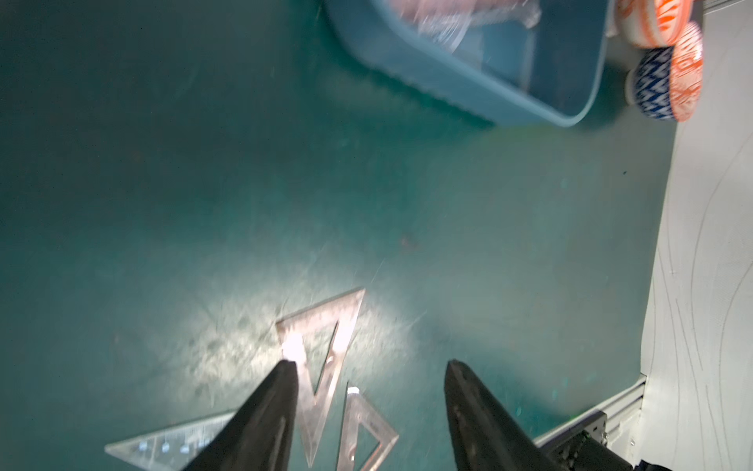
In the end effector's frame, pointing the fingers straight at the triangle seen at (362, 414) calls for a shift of 0.010 metres left and 0.147 metres down.
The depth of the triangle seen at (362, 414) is 0.226 metres.
